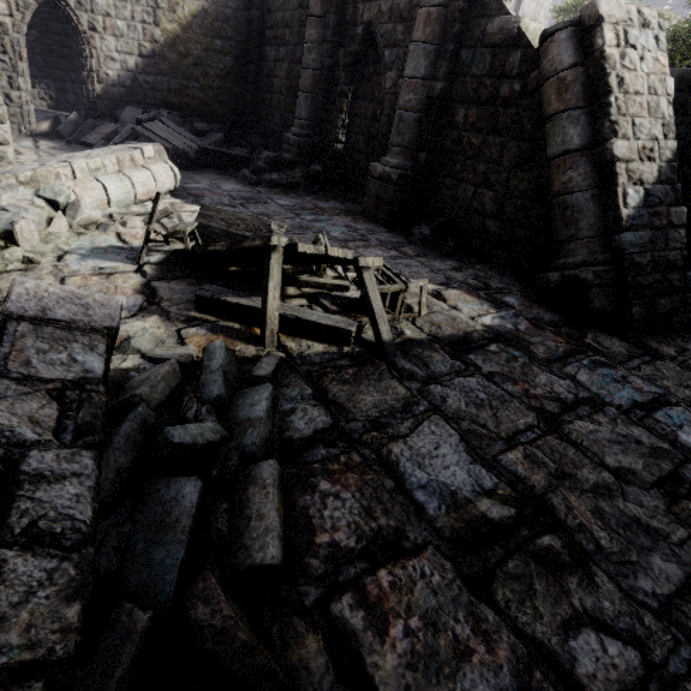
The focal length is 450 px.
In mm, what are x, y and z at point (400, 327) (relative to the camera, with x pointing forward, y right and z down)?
(5695, 664, -242)

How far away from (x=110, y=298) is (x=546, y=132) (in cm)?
727

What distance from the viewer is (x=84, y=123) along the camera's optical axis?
44.2 feet

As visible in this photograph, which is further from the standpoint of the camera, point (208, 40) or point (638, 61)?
point (208, 40)

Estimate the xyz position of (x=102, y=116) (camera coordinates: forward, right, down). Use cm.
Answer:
(1422, -816, -767)

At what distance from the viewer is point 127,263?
239 inches

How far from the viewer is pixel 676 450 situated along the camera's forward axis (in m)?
4.43

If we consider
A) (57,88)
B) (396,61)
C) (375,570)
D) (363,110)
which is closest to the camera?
(375,570)

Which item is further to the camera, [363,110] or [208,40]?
[208,40]

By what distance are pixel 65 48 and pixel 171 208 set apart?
21.0 metres

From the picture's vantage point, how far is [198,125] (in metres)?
14.8

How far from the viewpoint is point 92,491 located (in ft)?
4.90

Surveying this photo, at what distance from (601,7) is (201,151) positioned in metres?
9.95

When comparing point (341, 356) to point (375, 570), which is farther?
point (341, 356)

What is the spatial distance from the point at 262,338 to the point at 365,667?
3093 mm

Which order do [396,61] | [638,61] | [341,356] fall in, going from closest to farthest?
[341,356] → [638,61] → [396,61]

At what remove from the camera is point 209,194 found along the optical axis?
10275 mm

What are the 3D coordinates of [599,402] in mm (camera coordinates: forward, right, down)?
(4932, 2624, 573)

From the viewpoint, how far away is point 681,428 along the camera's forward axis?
475 centimetres

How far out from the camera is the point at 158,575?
2.12 meters

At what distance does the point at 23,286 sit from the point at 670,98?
346 inches

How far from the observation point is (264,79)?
15.4 metres

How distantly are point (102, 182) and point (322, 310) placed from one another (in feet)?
17.0
